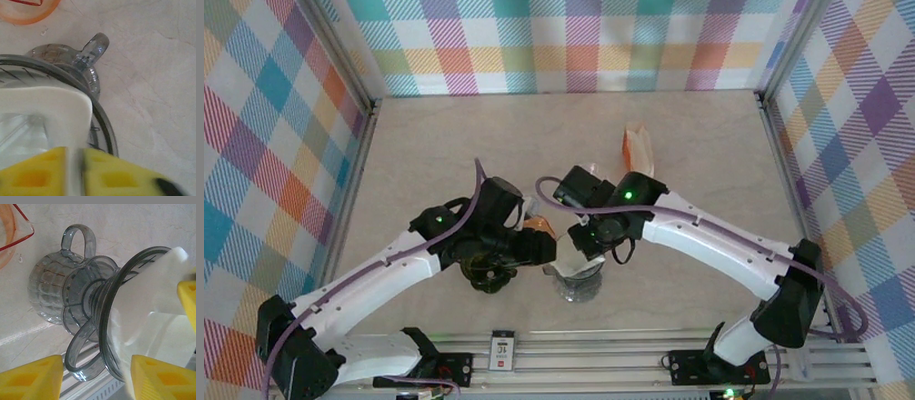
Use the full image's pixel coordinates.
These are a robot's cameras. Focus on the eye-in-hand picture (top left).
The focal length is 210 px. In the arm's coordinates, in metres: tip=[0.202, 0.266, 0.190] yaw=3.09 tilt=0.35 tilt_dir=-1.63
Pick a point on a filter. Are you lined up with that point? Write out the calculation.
Filter: pixel (37, 103)
Spot straight below the gripper: (73, 92)
Error right in the picture ≈ -0.016 m
Error up in the picture ≈ 0.025 m, after correcting for the viewing angle (in raw pixels, the point is below the landing spot)
Picture right, in the arm's axes = (cos(yaw), sin(yaw)) = (cos(3.09), sin(3.09)) = (-0.999, 0.052)
Picture up, in the arm's axes = (-sin(yaw), cos(yaw)) = (-0.052, -0.999)
Move = error right × picture right + error up × picture up = -0.016 × (-0.999, 0.052) + 0.025 × (-0.052, -0.999) = (0.015, -0.026) m
Goal = tip + move = (0.202, 0.266) + (0.015, -0.026) = (0.217, 0.240) m
Distance to move = √(0.015² + (-0.026)²) = 0.030 m
Lined up (within 0.02 m)? 0.030 ≥ 0.02, so no
